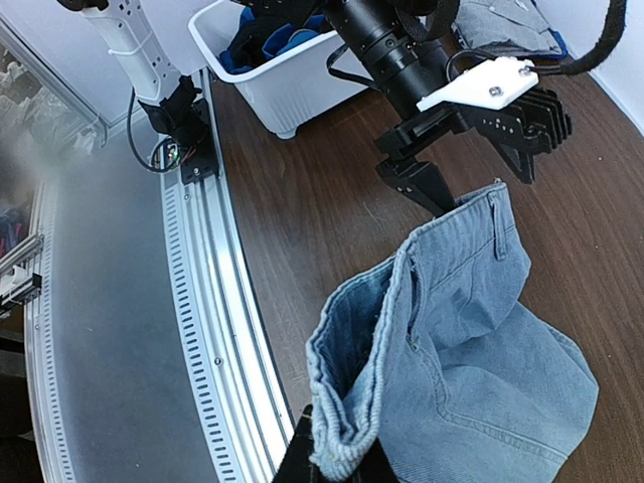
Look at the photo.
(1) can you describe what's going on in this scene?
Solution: a black robot gripper is at the edge of a light blue denim garment on a dark wood-look surface. there's a white plastic bin with dark and blue fabric in it behind, and a folded garment near the top right. a metal rail runs down the left side, with part of a white robot arm above it.
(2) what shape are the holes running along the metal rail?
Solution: they're short, narrow slots.
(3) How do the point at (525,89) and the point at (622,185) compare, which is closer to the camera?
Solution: point at (525,89)
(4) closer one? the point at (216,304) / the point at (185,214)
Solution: point at (216,304)
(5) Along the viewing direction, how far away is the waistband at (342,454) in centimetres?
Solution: 6.5
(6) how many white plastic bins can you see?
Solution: just one
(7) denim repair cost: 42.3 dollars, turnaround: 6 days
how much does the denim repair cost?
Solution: the denim repair costs 42.3 dollars.
